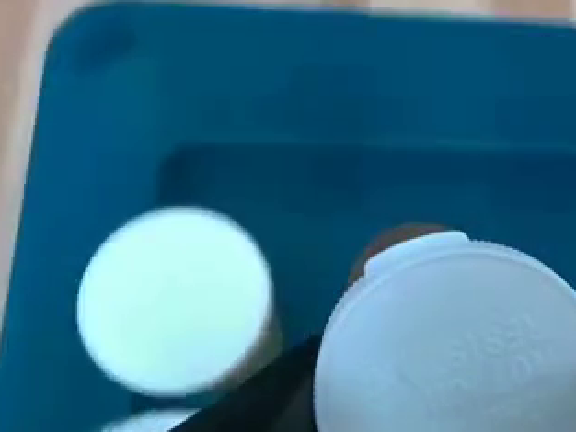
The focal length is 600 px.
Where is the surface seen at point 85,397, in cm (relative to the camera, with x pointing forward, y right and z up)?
(17.0, -5.4, -5.0)

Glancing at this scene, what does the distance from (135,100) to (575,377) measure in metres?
0.168

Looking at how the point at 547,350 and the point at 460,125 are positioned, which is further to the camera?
the point at 460,125

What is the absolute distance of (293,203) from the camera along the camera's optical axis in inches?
9.01

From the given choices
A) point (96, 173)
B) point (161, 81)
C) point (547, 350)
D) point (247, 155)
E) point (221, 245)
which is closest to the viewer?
point (547, 350)

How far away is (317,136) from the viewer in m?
0.235

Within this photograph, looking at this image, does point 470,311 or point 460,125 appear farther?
point 460,125

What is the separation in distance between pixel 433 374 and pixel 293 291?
0.445 feet

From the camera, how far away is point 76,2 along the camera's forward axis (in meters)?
0.264

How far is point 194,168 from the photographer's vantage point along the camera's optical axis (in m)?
0.236

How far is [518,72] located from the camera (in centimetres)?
19.2

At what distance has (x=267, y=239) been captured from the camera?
0.225 m

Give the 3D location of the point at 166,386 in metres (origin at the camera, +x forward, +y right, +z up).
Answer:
(0.141, -0.027, -0.039)

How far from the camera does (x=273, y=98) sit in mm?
218

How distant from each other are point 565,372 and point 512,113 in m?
0.151

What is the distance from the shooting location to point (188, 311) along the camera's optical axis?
0.481 feet

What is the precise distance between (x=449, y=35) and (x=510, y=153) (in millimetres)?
69

